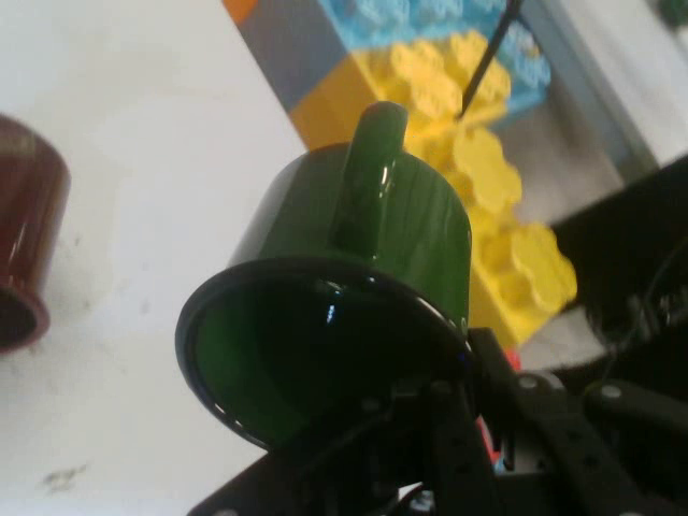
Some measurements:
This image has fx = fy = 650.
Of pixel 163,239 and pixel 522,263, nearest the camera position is pixel 163,239.
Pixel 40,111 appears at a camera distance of seventeen inches.
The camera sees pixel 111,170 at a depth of eighteen inches.
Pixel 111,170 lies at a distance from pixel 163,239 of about two inches.
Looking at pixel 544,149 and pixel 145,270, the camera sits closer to pixel 145,270.
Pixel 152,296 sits seventeen inches from the camera.
